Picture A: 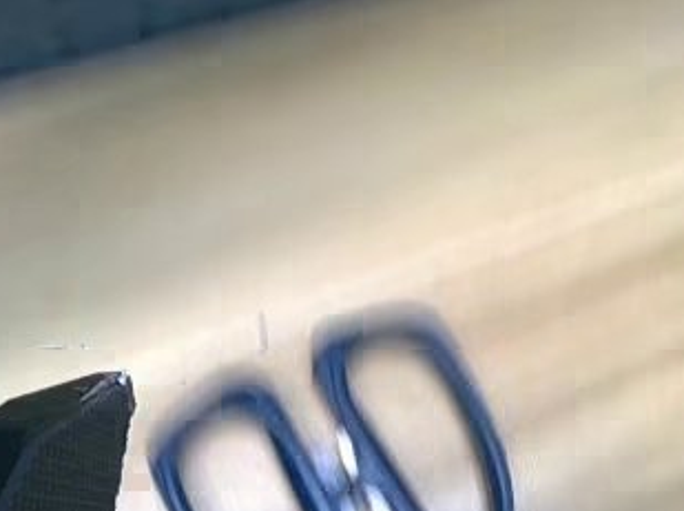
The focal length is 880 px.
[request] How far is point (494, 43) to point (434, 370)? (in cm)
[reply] 11.8 cm
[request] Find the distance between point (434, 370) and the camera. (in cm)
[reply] 24.1 cm
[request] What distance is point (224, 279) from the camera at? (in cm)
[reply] 25.1 cm
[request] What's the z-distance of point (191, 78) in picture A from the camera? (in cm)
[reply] 28.2 cm
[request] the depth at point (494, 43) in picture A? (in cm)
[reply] 29.4 cm
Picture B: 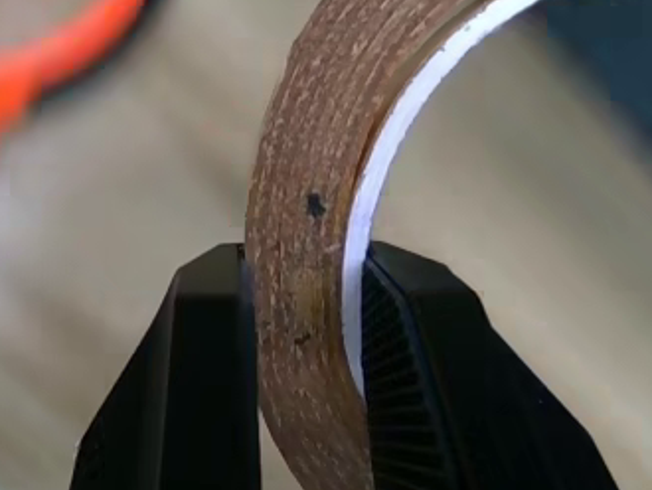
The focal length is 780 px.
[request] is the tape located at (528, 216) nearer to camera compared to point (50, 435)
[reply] no
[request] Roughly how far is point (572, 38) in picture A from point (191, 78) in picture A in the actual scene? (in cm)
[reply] 12.7 cm
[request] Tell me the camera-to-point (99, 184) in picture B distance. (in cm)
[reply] 21.1 cm
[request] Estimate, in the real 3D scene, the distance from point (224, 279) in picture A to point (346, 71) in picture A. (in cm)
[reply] 8.3 cm
